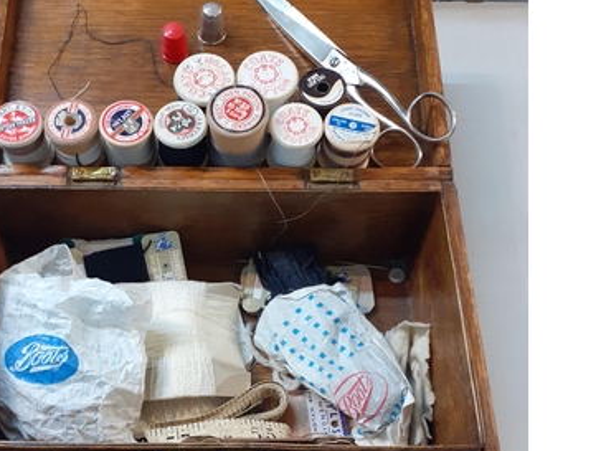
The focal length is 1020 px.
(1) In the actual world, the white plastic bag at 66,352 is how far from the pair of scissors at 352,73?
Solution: Estimated: 223 millimetres.
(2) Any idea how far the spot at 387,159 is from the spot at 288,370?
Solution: Roughly 129 millimetres in a straight line.
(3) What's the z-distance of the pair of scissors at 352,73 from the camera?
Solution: Around 567 millimetres.
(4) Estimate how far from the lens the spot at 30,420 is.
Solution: The depth is 510 millimetres.
